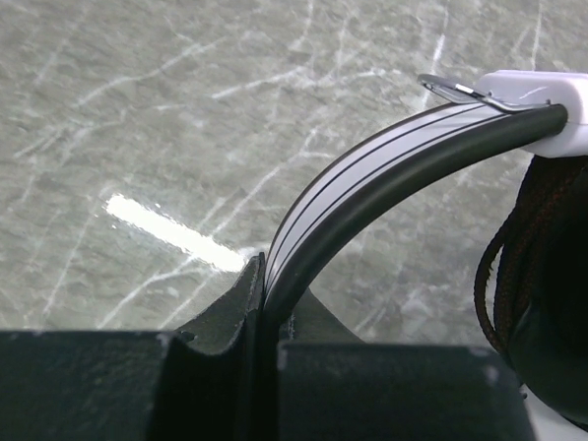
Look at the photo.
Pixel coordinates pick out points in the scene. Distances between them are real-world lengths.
What is the distance between pixel (526, 259) and pixel (581, 354), measured point to point? -> 3.2 cm
How much more distant from the viewpoint is pixel (337, 149) than pixel (52, 261)? -> 5.6 cm
Which object has the greater depth, pixel (399, 14) or pixel (526, 259)? -> pixel (399, 14)
How far does pixel (75, 58) lie from the point of view of this shot? -> 29.9 cm
What depth would a depth sensor at the camera report for pixel (492, 51)? -> 37.3 cm
Calculate the distance from pixel (399, 14) to pixel (337, 149). -> 15.7 cm
